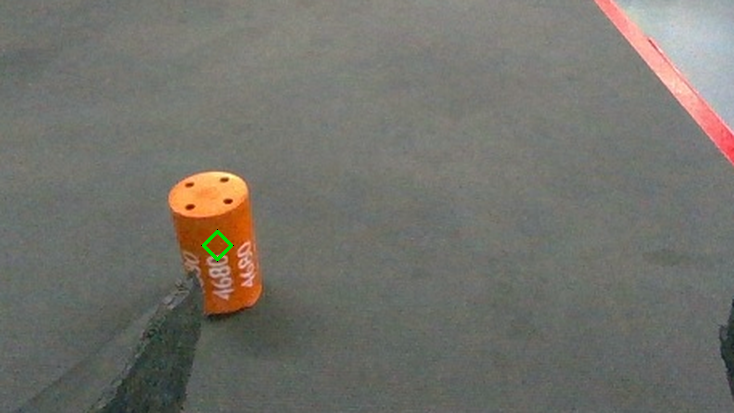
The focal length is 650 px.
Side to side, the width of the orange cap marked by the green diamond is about 4.2 centimeters.
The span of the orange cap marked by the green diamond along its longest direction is 8.7 centimeters.
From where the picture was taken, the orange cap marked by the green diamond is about 36.4 centimeters away.
